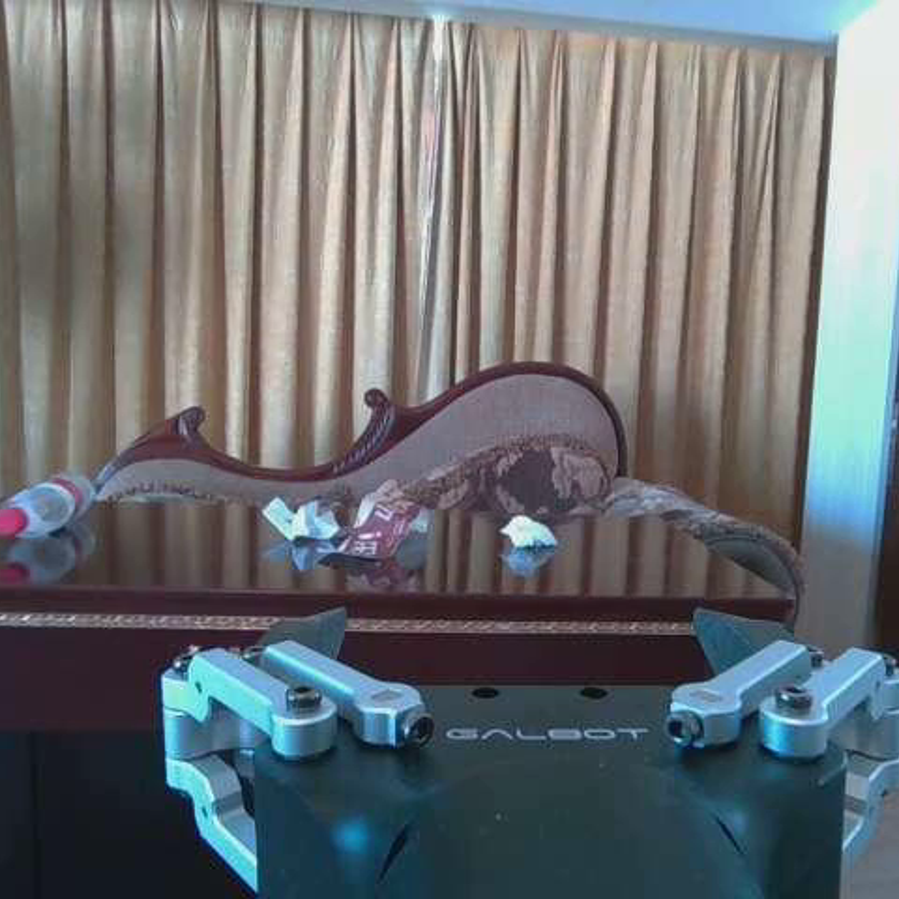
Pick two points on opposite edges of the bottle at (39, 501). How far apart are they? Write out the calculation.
Physical size ≈ 5.9 cm
Opposite edges: (33, 485), (52, 530)
Size in the image = sqrt((52 - 33)^2 + (530 - 485)^2) = 49 px
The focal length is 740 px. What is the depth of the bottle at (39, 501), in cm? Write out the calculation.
Distance = focal length * physical size / size in the image = 740 * 5.9 / 49 = 89.1 cm
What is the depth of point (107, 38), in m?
2.611
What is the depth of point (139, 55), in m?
2.626
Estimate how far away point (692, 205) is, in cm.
293.4
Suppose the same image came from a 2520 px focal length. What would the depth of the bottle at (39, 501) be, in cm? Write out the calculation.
Distance = focal length * physical size / size in the image = 2520 * 5.9 / 49 = 303.4 cm
